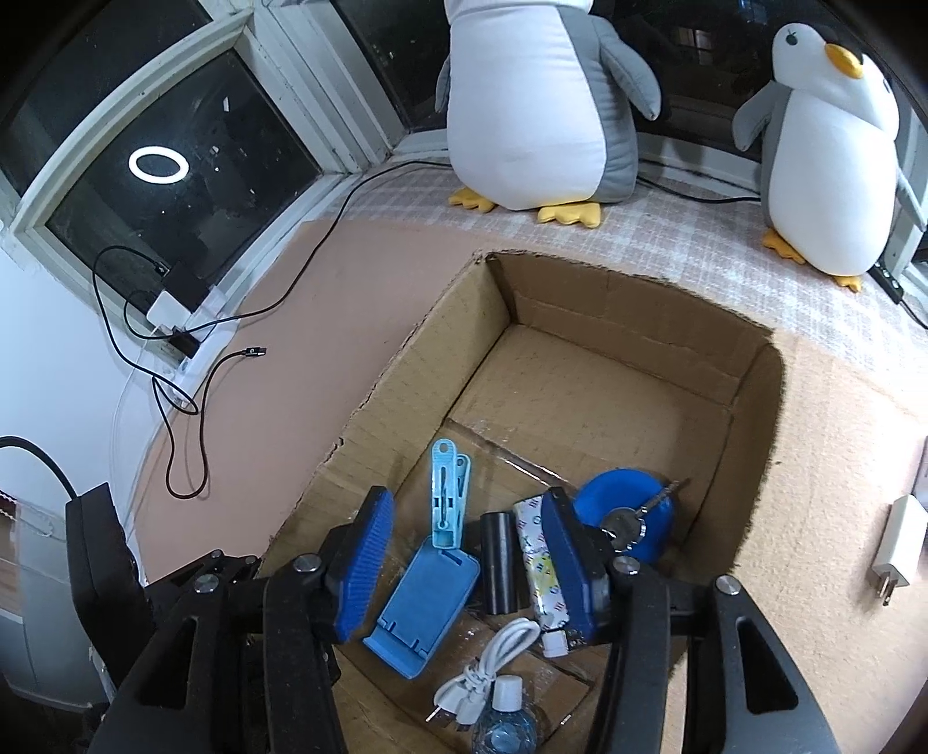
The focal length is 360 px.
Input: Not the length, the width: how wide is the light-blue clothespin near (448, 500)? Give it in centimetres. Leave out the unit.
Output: 1.9
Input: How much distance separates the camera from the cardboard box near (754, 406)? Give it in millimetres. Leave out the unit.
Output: 122
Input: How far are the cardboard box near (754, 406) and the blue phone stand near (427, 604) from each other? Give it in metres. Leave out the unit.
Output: 0.186
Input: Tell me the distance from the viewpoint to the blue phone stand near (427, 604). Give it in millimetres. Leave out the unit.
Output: 164
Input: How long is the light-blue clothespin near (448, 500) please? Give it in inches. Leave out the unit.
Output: 2.2
